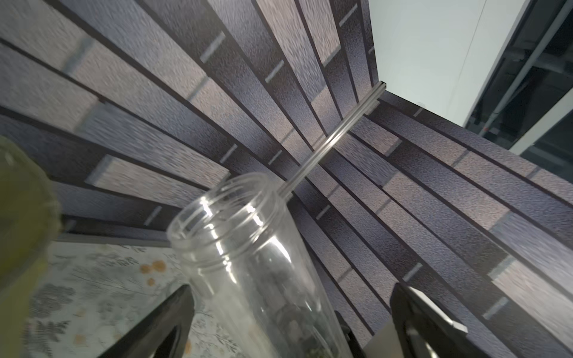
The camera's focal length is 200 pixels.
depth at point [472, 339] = 0.517m
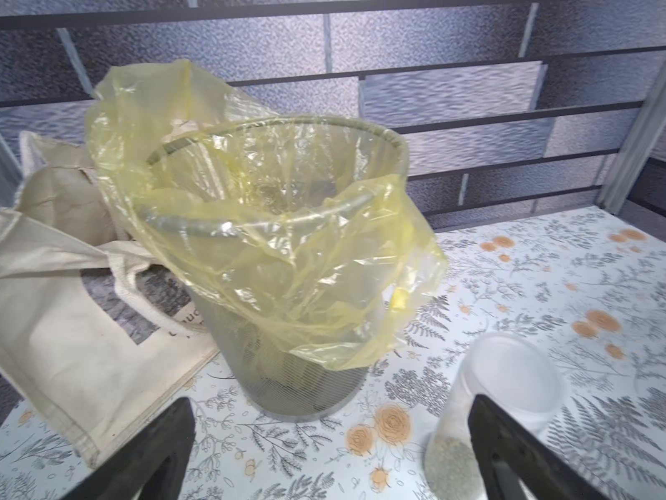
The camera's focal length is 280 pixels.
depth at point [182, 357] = 0.365m
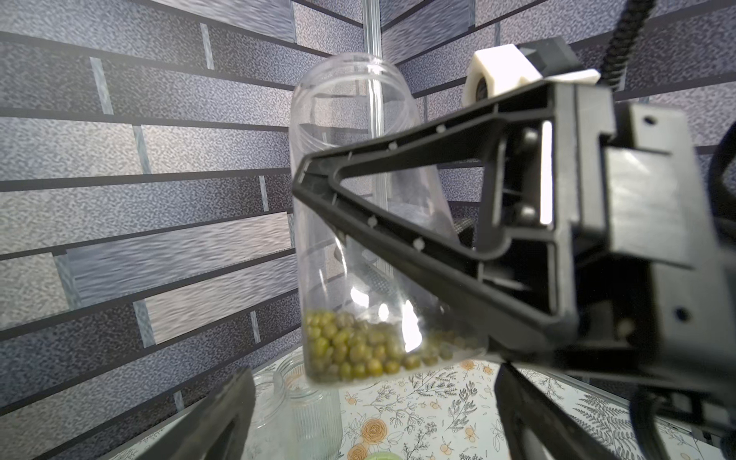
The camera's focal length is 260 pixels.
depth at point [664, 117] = 0.060m
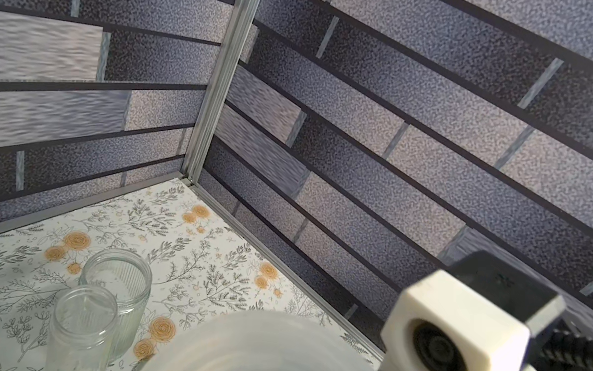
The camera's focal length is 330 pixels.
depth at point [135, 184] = 0.713m
